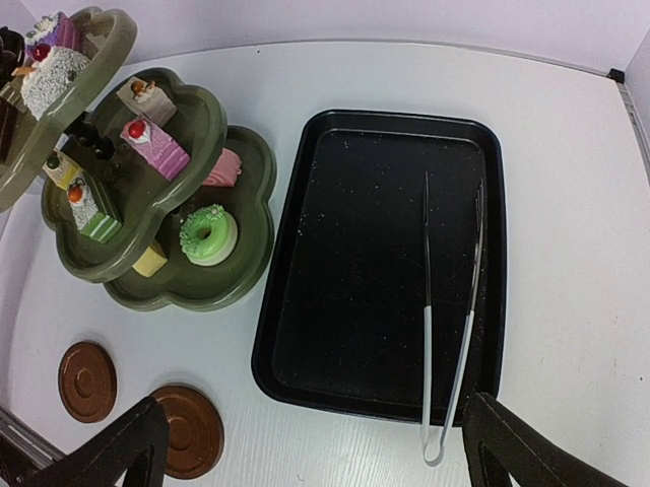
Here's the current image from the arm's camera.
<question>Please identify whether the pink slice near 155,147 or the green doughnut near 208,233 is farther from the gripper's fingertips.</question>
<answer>The green doughnut</answer>
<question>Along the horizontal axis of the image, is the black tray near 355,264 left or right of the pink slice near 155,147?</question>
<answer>Right</answer>
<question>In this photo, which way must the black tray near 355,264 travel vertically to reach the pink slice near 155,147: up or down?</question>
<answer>Up</answer>
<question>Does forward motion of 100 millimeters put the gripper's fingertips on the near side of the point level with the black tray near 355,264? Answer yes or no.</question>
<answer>Yes</answer>
